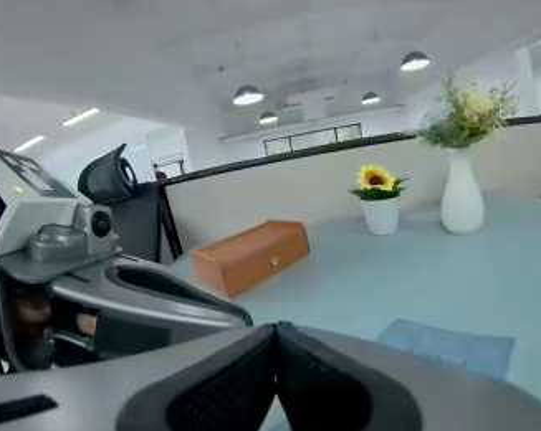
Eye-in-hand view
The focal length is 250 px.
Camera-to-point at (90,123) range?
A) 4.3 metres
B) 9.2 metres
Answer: A)
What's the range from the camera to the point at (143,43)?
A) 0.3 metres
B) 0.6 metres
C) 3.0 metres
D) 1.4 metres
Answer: C)
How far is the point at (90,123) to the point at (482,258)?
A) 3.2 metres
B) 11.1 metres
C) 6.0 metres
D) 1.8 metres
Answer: C)
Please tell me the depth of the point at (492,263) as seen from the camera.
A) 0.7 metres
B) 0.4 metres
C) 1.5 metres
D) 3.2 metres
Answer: B)
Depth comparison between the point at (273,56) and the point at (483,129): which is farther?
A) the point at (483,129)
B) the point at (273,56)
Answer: B)
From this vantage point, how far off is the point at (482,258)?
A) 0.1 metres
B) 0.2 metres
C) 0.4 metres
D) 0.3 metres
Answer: C)
